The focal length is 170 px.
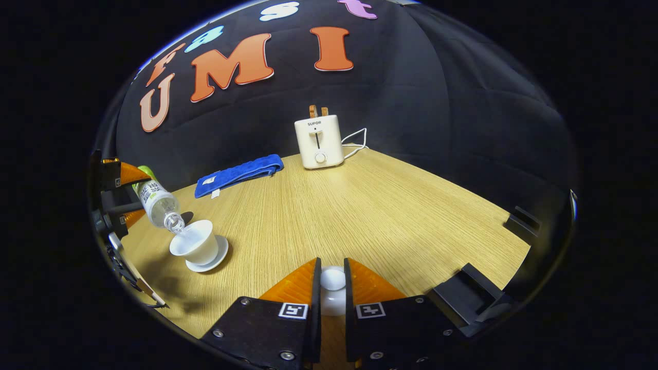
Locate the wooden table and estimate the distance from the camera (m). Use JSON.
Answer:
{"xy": [390, 215], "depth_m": 0.224}

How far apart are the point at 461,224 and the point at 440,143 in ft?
2.023

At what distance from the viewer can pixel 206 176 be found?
21.49 inches

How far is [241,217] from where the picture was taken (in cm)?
28.0

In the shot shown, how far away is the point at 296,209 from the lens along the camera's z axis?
280 millimetres

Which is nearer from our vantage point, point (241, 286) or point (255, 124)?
point (241, 286)

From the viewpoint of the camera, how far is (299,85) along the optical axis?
52.8 cm

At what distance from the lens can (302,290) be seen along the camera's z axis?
0.089 metres

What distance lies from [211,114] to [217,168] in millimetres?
272

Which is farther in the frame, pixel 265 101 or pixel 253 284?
pixel 265 101

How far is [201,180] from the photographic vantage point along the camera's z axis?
1.689 feet

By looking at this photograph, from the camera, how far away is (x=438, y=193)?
25.1cm

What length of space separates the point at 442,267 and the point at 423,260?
2.5 centimetres

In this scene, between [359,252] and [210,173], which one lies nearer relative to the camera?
[359,252]

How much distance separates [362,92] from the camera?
2.011 feet

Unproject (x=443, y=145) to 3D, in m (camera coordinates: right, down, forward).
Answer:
(0.526, -0.233, 0.594)

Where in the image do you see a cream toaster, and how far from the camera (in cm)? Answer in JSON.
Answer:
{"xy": [318, 141], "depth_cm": 43.6}

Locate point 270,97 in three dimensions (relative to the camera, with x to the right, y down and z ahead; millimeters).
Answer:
(-233, -414, 521)

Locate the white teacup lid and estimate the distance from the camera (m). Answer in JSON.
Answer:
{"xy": [332, 282], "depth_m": 0.109}

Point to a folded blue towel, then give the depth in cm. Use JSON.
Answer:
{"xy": [238, 174], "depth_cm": 48.8}

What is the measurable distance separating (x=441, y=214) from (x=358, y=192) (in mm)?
159
